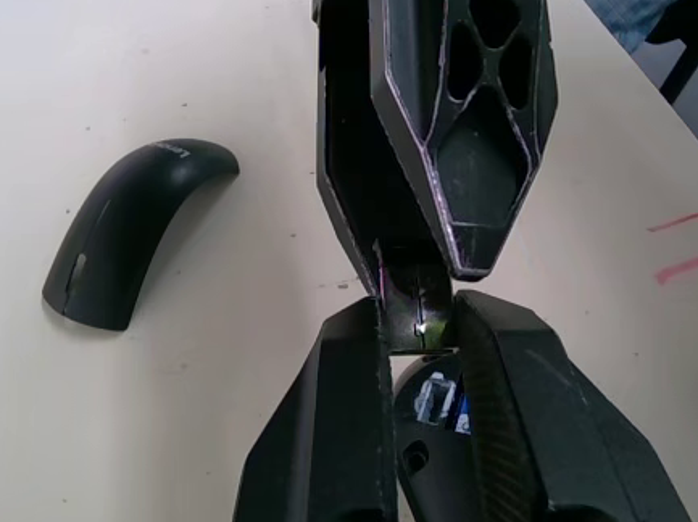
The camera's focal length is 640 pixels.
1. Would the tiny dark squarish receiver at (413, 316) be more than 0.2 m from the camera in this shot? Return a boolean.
false
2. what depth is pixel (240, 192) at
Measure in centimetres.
about 31.7 cm
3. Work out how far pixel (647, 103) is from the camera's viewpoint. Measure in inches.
about 11.1 in
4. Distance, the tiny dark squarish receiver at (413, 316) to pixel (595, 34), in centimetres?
about 27.3 cm
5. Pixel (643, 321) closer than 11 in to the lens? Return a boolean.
true
